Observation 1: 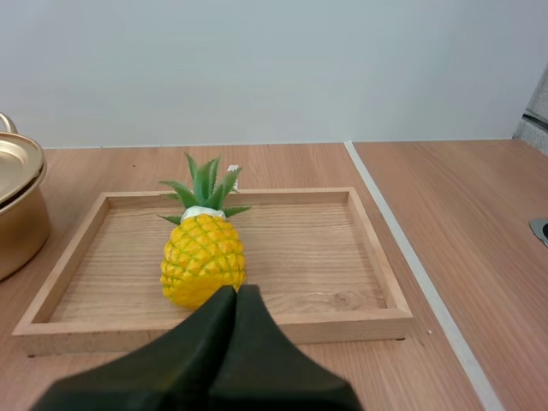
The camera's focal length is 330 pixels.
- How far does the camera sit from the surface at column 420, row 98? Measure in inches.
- Around 17.9 inches
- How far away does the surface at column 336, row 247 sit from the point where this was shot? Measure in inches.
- Around 11.7 inches
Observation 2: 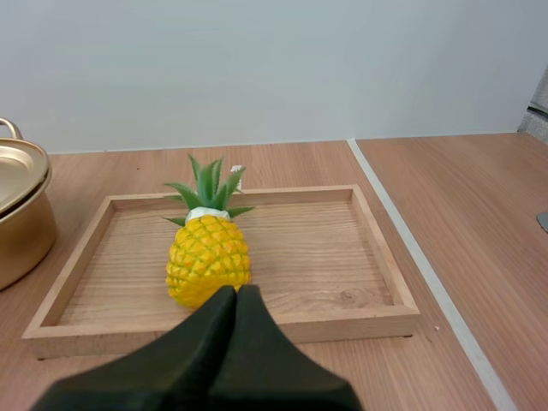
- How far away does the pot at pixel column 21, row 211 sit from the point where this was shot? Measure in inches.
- Around 9.9 inches
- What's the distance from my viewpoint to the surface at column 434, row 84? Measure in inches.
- Around 17.5 inches
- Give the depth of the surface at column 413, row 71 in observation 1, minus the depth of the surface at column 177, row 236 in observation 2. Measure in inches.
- 7.9 inches
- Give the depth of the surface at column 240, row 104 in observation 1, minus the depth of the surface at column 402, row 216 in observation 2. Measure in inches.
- 4.0 inches
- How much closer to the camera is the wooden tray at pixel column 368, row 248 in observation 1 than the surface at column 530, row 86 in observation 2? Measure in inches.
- 6.8 inches
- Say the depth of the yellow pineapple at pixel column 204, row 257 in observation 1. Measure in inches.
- Around 8.3 inches
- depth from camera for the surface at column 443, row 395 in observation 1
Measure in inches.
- Around 8.0 inches
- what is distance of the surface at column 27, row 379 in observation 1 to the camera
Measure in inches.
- Around 8.3 inches
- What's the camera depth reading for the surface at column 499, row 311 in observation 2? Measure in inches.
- Around 9.7 inches
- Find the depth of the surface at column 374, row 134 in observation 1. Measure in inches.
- Around 18.9 inches
